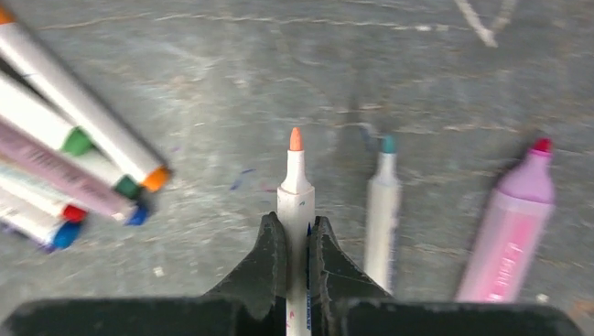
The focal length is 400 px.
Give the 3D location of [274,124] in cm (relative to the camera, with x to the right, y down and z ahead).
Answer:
(-1.0, -1.9, 17.4)

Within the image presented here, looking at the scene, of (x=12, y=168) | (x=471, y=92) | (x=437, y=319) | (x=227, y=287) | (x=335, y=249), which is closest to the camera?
(x=437, y=319)

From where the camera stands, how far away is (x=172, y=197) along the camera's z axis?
0.625 ft

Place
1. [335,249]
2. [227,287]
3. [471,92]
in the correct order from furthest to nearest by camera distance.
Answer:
[471,92], [335,249], [227,287]

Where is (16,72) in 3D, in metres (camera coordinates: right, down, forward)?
(-0.126, -0.043, 0.181)

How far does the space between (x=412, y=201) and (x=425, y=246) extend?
2.4 cm

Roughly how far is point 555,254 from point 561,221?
1.7cm

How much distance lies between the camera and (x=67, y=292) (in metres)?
0.215

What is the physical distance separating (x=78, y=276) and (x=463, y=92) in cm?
21.1

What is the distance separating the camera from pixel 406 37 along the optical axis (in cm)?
15.8

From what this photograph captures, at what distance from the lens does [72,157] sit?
17.6 cm

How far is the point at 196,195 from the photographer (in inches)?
7.43

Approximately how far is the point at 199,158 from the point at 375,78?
0.086 m

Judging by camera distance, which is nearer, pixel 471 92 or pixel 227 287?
pixel 227 287

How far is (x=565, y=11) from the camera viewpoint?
0.487ft

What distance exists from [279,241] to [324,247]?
0.014 m

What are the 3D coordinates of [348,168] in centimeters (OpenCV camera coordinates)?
(2.3, 0.1, 17.6)

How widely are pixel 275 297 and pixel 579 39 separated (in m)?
0.155

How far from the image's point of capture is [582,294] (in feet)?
0.592

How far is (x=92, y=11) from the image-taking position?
169mm

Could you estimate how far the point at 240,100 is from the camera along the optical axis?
0.568 feet

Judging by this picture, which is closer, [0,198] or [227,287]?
[227,287]

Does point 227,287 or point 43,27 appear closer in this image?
point 227,287
